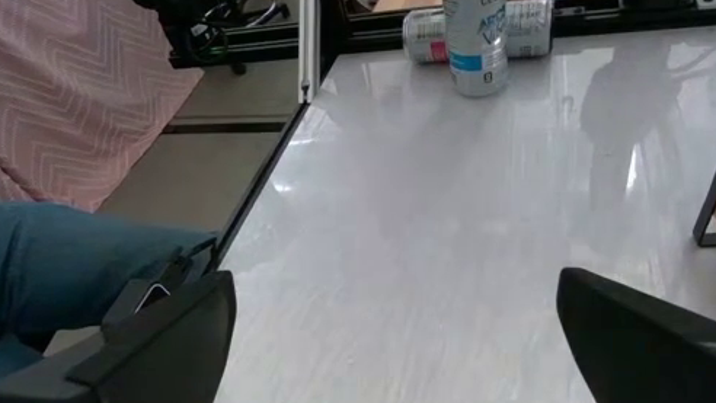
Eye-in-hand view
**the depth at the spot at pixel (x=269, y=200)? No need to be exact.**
18 inches

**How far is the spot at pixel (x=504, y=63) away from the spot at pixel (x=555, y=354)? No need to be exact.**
12 inches

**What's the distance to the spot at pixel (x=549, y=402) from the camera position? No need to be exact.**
11 inches

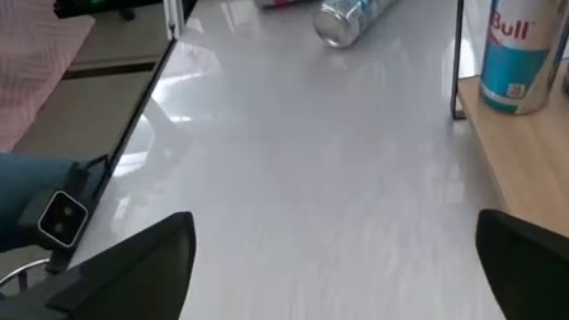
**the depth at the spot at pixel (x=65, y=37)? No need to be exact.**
89 inches

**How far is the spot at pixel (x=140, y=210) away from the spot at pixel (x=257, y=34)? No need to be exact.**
11 inches

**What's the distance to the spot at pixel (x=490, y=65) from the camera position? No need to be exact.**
12 inches

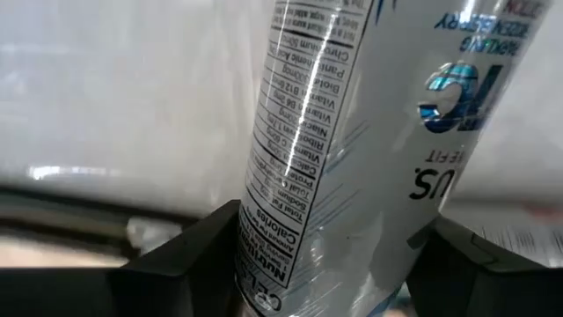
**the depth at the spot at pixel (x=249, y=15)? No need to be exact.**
6 inches

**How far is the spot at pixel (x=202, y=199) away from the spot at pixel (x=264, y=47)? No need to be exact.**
5 inches

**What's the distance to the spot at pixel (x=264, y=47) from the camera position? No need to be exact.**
6 inches

